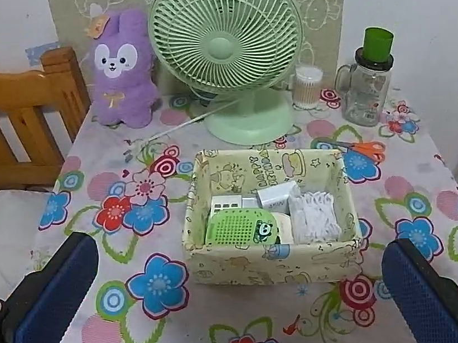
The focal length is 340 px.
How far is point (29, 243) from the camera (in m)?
0.515
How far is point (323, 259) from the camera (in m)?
0.355
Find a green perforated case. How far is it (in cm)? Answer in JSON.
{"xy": [235, 226], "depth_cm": 42.9}
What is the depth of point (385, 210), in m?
0.486
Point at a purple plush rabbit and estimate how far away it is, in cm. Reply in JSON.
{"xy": [126, 93], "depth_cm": 61.5}
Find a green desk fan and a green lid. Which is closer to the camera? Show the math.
Green desk fan: pixel (226, 25), depth ≈ 42.0 cm
Green lid: pixel (377, 40), depth ≈ 52.8 cm
Depths: 42.0 < 52.8
Answer: green desk fan
